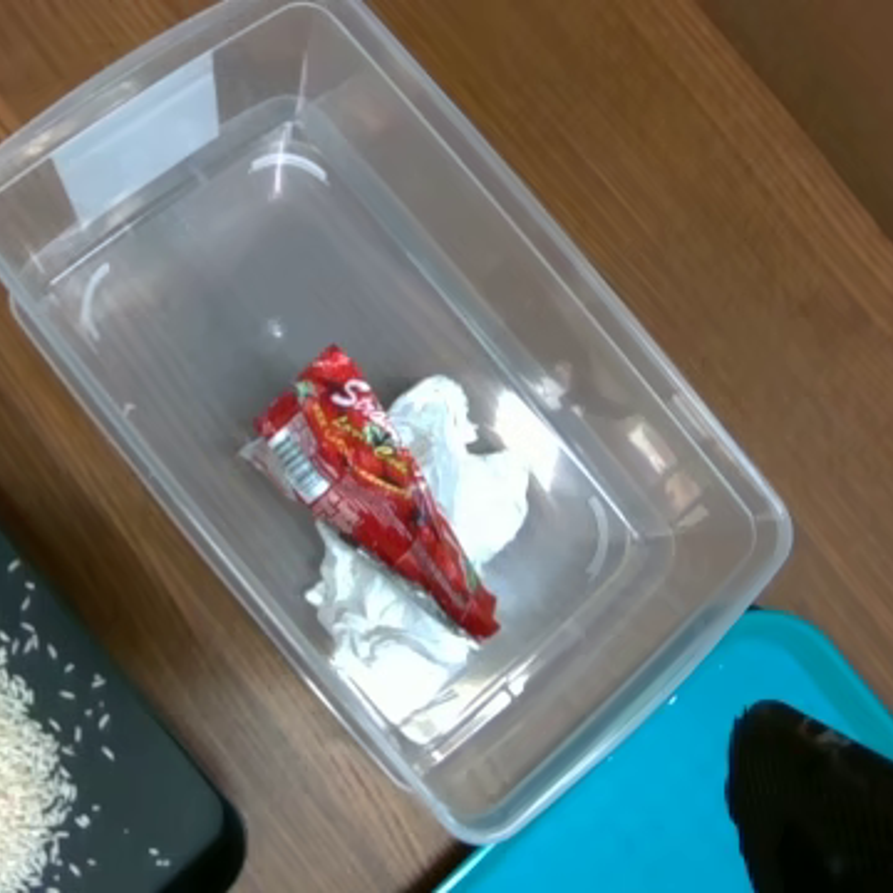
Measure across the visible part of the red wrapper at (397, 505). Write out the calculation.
Actual size ~ 12.4 cm
Edges: (286, 394), (495, 603)
Apparent size = sqrt((495 - 286)**2 + (603 - 394)**2) = 296 px
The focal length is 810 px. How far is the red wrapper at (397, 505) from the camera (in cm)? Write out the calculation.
Depth = focal length * actual size / apparent size = 810 * 12.4 / 296 = 33.9 cm
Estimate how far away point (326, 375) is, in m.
0.335
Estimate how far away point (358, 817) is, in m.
0.380
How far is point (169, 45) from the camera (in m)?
0.318
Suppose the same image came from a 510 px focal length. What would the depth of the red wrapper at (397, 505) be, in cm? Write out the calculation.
Depth = focal length * actual size / apparent size = 510 * 12.4 / 296 = 21.4 cm
